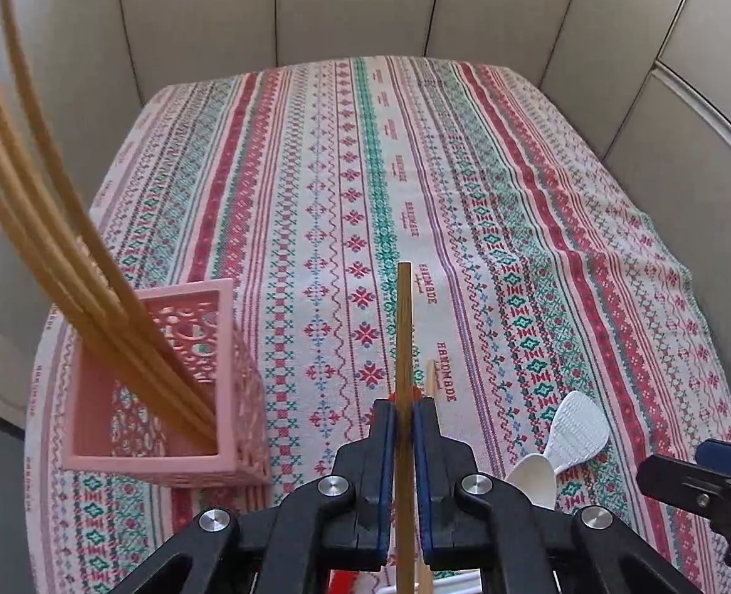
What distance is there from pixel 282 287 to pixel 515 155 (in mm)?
297

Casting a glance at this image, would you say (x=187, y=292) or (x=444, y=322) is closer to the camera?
(x=187, y=292)

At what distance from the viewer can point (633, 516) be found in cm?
18.8

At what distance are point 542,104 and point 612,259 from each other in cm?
30.6

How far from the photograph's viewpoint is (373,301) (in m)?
0.27

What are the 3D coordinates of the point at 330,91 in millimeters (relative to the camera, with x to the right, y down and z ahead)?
(-51, -265, 447)

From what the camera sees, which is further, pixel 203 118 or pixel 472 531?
pixel 203 118

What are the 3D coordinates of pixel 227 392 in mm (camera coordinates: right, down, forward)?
(-50, 34, 130)

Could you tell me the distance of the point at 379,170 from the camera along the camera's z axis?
1.184 ft

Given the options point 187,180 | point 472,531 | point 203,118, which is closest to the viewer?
point 472,531

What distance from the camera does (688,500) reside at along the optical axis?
95mm

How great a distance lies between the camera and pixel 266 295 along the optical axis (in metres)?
0.27

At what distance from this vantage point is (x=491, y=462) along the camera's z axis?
214 mm

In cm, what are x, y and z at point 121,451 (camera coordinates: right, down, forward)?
(-11.9, 7.2, 14.8)

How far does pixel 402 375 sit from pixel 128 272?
0.27 meters

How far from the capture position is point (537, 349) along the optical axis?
25.8 cm

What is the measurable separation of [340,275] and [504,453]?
0.561ft

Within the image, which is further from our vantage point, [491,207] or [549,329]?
[491,207]

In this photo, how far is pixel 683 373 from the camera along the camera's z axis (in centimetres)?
24.8

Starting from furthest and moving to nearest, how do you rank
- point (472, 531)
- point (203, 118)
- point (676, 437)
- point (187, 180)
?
point (203, 118), point (187, 180), point (676, 437), point (472, 531)

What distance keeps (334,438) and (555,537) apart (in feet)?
0.57

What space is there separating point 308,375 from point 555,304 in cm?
19.7

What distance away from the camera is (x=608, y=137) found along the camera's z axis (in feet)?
2.62
